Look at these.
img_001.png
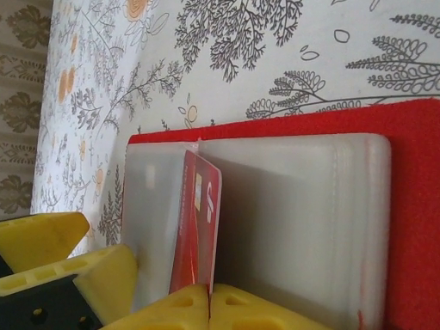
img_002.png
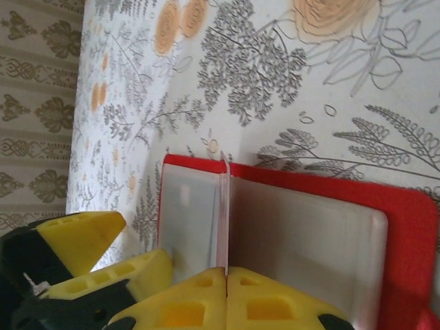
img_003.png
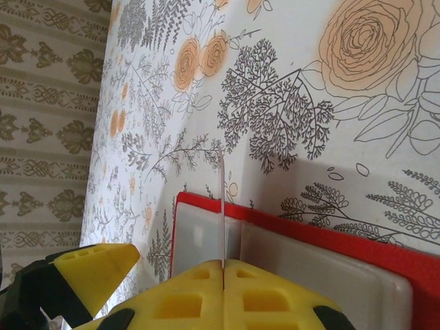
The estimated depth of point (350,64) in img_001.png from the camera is 87 millimetres.
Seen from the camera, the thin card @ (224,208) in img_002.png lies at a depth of 129 millimetres.
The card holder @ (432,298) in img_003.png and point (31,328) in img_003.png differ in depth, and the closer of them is the card holder @ (432,298) in img_003.png.
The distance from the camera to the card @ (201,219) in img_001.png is 102 millimetres.
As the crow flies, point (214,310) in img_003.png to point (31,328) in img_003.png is 168 millimetres.
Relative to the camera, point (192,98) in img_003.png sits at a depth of 206 millimetres.
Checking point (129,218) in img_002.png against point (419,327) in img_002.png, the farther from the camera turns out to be point (129,218) in img_002.png.
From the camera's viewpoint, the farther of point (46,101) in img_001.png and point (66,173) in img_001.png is point (46,101) in img_001.png.
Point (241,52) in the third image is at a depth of 160 millimetres.
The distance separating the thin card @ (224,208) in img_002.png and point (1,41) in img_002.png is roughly 579 millimetres.
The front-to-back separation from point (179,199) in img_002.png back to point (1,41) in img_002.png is 339 millimetres.
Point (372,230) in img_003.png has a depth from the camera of 91 millimetres.
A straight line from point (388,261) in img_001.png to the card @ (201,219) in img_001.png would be 52 millimetres long.
